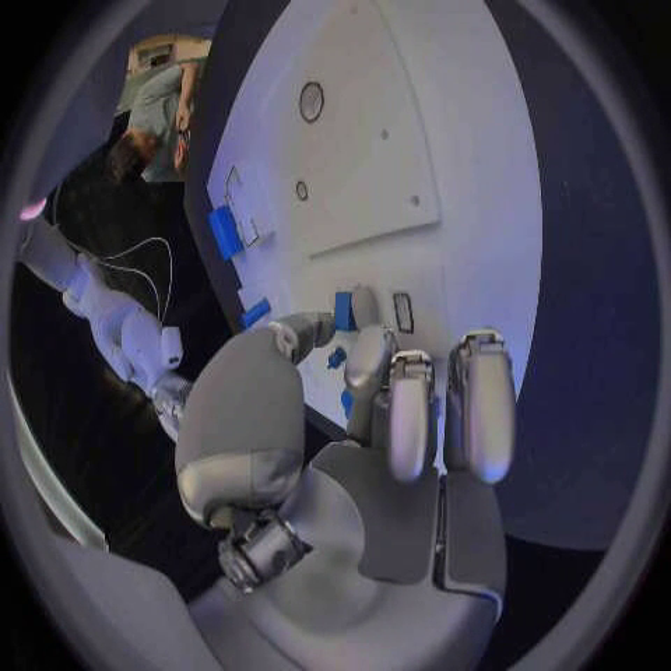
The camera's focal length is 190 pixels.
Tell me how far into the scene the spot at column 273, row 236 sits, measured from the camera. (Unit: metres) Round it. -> 0.19 metres
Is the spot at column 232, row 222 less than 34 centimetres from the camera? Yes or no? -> yes
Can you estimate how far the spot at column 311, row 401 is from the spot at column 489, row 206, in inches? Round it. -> 14 inches
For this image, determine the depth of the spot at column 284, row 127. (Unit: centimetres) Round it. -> 11 centimetres
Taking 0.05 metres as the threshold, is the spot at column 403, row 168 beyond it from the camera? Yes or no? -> yes
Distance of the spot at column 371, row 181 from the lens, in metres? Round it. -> 0.09 metres
